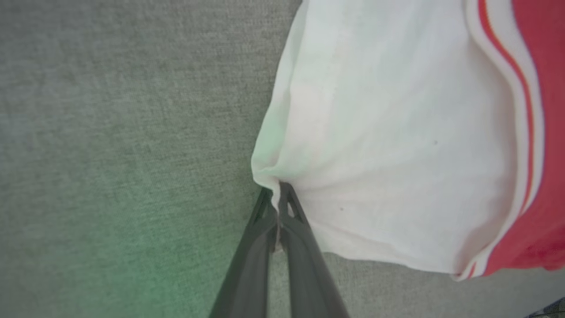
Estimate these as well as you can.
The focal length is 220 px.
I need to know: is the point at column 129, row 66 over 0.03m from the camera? yes
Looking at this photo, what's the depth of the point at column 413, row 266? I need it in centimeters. around 11.4cm
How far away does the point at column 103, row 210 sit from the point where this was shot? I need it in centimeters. around 7.8cm
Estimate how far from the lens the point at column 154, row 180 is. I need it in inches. around 3.1in
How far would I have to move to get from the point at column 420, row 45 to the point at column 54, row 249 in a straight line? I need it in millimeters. around 169mm
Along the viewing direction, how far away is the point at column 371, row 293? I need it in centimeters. around 11.4cm
